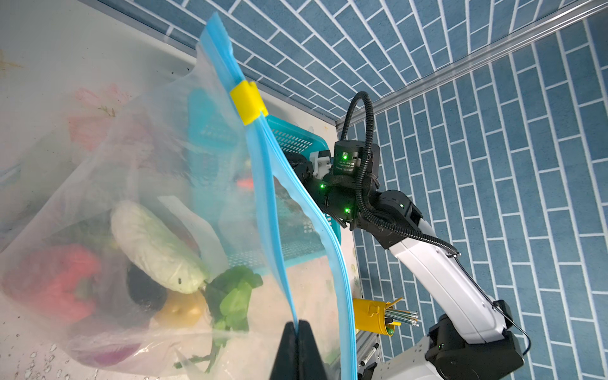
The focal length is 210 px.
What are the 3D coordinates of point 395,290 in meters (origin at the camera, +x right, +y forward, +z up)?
(0.372, 0.790, -0.288)

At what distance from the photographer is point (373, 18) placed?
43.5 centimetres

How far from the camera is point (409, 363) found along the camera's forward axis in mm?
400

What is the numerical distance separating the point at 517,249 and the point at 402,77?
56.1 cm

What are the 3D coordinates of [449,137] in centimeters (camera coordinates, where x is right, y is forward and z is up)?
(48.3, 66.5, 20.6)

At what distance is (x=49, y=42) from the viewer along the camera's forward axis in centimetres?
27.4

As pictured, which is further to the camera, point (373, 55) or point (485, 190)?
point (485, 190)

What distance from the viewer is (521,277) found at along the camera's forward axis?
580 mm

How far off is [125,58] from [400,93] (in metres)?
0.753

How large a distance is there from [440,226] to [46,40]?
0.931 m

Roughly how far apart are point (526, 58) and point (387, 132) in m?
0.359

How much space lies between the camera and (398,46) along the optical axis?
524 millimetres

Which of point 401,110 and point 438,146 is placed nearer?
point 438,146

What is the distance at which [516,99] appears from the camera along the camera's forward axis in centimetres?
56.9

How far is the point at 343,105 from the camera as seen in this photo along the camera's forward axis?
2.499 feet

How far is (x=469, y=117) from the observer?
0.633 metres

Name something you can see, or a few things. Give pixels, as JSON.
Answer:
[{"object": "zip-top bag", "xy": [131, 148]}]

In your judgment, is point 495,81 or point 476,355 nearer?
point 476,355
